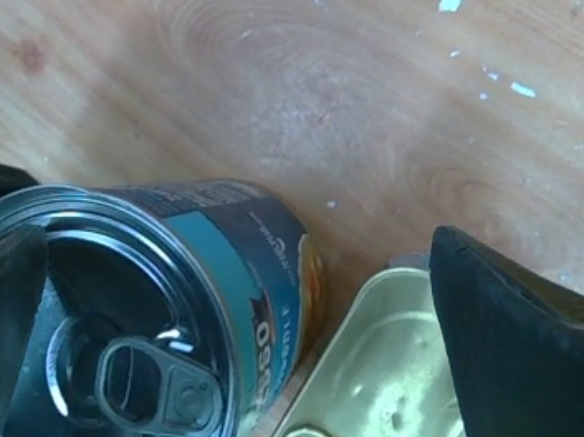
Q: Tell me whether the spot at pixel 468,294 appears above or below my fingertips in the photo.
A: below
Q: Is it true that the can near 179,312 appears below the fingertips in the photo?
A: yes
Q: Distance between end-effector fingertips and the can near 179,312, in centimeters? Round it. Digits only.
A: 2
